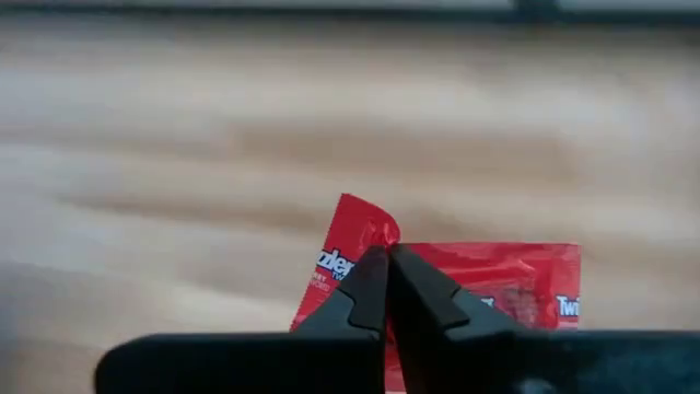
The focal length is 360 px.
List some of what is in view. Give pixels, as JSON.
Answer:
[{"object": "flat red wrapped packet", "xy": [480, 278]}]

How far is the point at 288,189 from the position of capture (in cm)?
21.3

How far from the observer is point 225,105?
0.22 meters

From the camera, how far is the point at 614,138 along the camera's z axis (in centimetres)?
19.6

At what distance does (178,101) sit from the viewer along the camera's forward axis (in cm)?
22.6

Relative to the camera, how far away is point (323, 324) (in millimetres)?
60

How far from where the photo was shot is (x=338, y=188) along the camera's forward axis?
8.26 inches

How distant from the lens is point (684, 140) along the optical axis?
192mm

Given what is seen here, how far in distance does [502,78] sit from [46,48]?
299mm

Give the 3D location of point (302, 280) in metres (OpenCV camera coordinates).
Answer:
(-0.032, 0.048, 0.206)

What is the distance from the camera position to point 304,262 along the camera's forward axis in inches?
8.17

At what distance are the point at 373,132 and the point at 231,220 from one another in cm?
10.0

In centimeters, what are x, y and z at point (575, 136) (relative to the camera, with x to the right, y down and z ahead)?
(12.3, -3.4, 19.9)

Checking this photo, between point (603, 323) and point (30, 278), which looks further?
point (30, 278)

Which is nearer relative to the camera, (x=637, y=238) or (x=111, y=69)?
(x=637, y=238)

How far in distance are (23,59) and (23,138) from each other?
0.181 feet

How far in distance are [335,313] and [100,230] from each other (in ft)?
0.73
